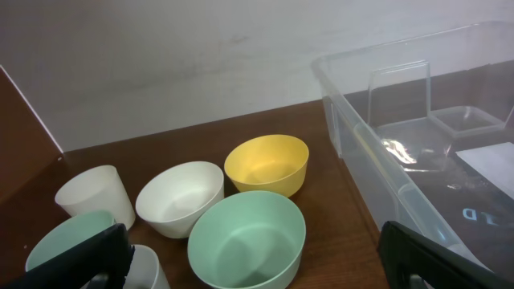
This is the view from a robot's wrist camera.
Input: Check whether the round white cup at <182, 192> lies right of the TCP. Reply YES or NO.
Output: NO
Input: What is the lateral distance, with direction, from the gripper tips to the container at <418, 91> in cm? A rough figure will do. Digits only. Count right as positive.
Output: 27
Input: 10 cm forward along the gripper axis — would that still leave it short of the round white cup at <182, 192>? Reply YES or NO.
Output: YES
Input: If the hand keeps moving straight where it points, how far until the fingertips are level with the container at <418, 91> in cm? A rough figure will do. Digits only.
Output: 36
